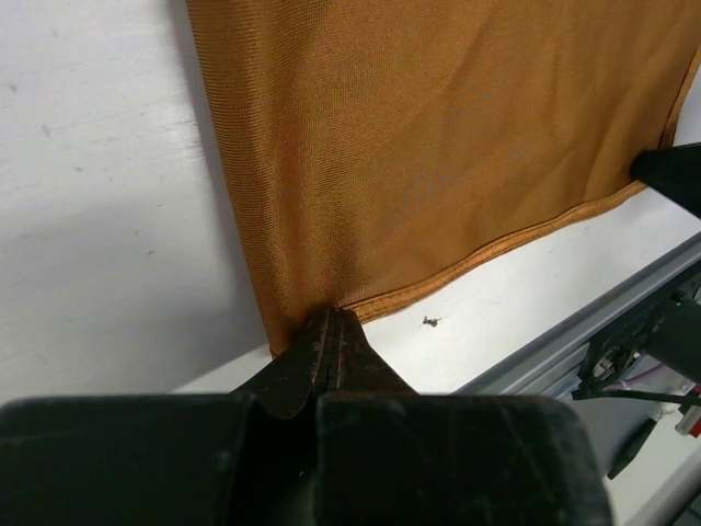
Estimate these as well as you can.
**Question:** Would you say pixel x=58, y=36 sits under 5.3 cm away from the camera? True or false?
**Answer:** false

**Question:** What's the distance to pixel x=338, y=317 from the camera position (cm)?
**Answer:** about 13 cm

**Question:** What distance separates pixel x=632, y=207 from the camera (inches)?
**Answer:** about 10 in

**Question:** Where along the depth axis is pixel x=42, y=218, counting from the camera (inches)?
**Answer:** about 4 in

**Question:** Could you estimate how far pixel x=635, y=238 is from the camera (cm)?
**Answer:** about 29 cm

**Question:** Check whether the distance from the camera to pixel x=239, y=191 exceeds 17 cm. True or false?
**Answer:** false

